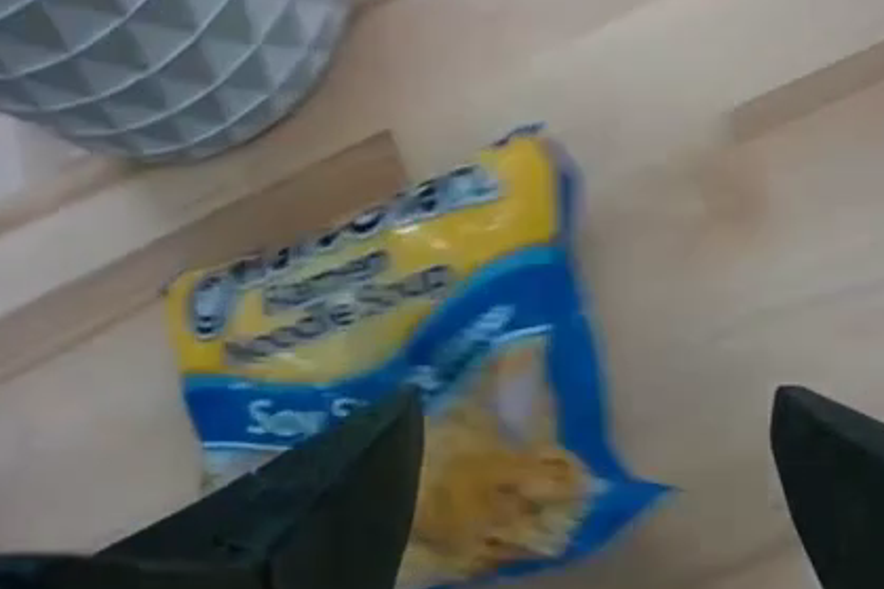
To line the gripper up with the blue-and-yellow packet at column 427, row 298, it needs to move 3.8 centimeters left.
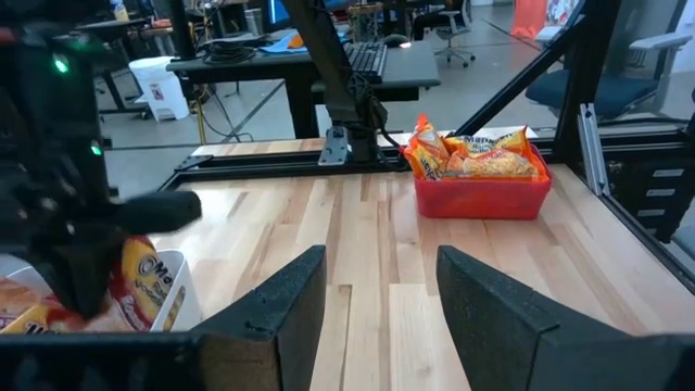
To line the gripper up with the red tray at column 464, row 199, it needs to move 14.8 centimeters right.
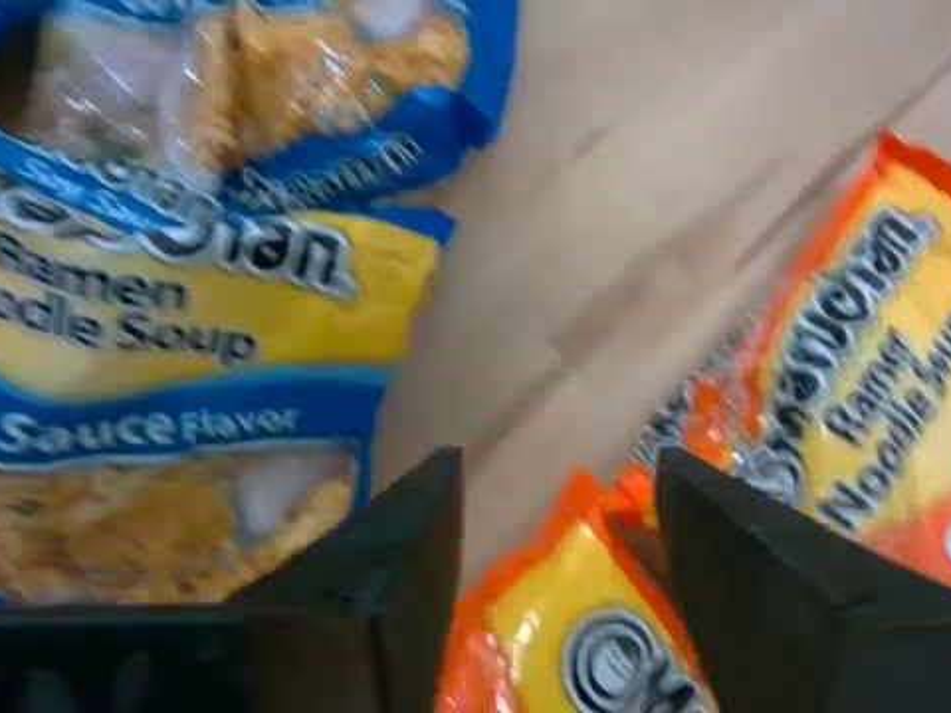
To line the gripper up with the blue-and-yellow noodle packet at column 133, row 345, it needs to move 8.5 centimeters left.
